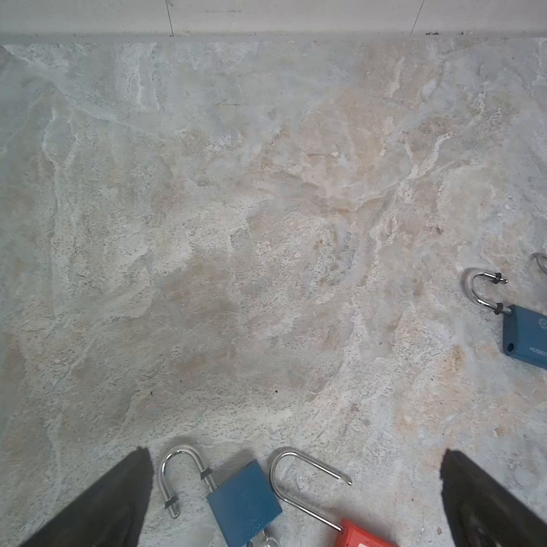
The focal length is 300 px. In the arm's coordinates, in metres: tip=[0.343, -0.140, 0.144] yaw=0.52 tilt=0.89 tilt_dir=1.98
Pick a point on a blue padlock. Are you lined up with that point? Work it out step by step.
Blue padlock: at (245, 502)
Spot straight below the gripper: (266, 451)
Error right in the picture ≈ -0.014 m
Error up in the picture ≈ -0.027 m
Picture right, in the arm's axes = (cos(yaw), sin(yaw)) = (cos(0.52), sin(0.52)) = (0.868, 0.497)
Picture up, in the arm's axes = (-sin(yaw), cos(yaw)) = (-0.497, 0.868)
Move = error right × picture right + error up × picture up = -0.014 × (0.868, 0.497) + (-0.027) × (-0.497, 0.868) = (0.001, -0.030) m
New position = tip + move = (0.343, -0.140) + (0.001, -0.030) = (0.344, -0.170) m
Distance to move = √(0.001² + (-0.030)²) = 0.030 m
Lined up (within 0.02 m)? 0.030 ≥ 0.02, so no
